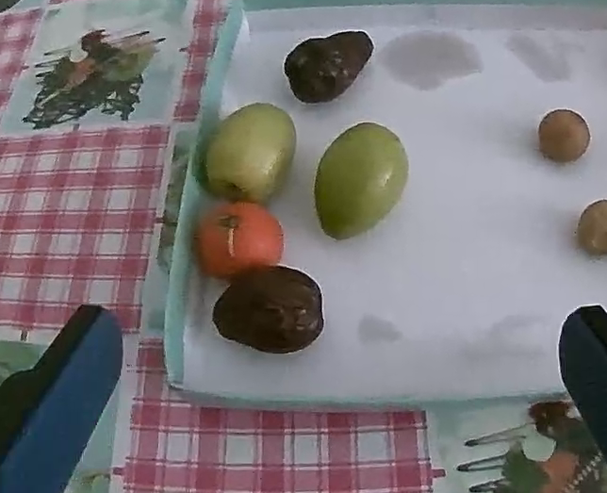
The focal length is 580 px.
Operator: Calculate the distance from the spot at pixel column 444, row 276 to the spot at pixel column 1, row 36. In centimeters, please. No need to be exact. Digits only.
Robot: 36
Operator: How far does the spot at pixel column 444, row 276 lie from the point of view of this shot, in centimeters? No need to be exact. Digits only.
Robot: 25
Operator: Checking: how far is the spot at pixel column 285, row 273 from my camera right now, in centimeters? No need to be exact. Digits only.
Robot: 23
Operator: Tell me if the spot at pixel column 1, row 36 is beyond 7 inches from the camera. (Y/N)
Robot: Y
